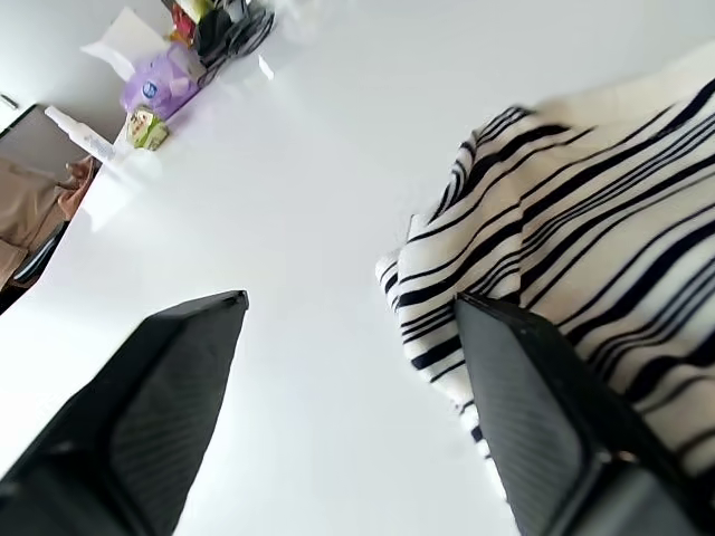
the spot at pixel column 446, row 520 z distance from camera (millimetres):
102
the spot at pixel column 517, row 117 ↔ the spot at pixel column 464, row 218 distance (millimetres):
66
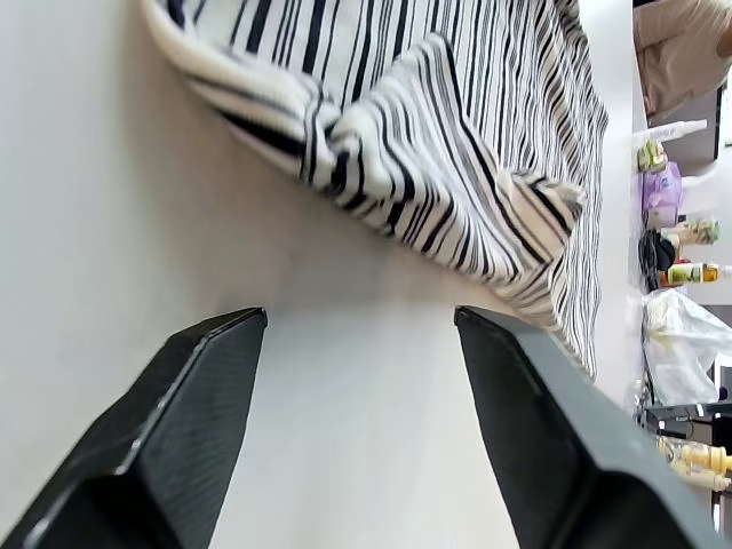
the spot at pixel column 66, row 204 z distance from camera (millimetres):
72
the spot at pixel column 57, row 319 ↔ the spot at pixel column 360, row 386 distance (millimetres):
90
